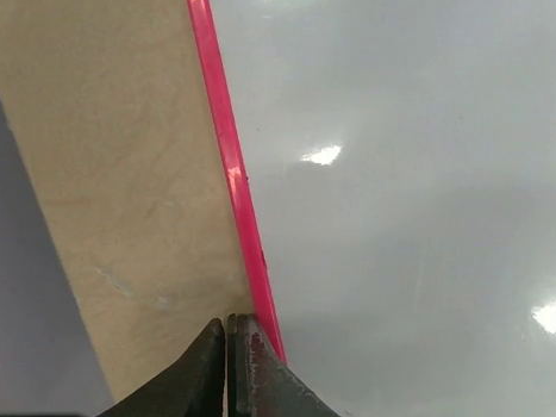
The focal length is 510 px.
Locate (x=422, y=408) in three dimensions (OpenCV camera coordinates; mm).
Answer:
(40, 56, 141)

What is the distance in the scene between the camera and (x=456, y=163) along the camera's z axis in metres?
0.13

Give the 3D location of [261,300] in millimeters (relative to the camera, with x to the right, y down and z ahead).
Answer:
(-5, 27, 145)

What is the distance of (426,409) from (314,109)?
0.09m

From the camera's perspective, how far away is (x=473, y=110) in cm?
12.6

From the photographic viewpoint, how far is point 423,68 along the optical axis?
0.415 feet

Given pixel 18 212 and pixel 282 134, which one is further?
pixel 18 212

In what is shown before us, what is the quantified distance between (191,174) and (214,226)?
0.02 m

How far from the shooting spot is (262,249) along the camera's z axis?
5.62 inches

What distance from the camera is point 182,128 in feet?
0.46

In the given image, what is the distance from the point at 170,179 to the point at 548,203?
0.321ft

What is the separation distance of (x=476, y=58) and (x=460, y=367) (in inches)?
3.12

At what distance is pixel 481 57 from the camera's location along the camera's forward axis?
124mm

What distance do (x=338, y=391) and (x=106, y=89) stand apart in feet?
0.35

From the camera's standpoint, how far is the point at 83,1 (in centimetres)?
14.0

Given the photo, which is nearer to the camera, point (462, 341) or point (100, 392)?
point (462, 341)

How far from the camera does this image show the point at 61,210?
0.15 m

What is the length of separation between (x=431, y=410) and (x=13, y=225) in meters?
0.14

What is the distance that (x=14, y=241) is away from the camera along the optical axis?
15.8cm

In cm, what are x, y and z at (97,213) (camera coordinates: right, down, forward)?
(-5.4, 0.2, 15.0)
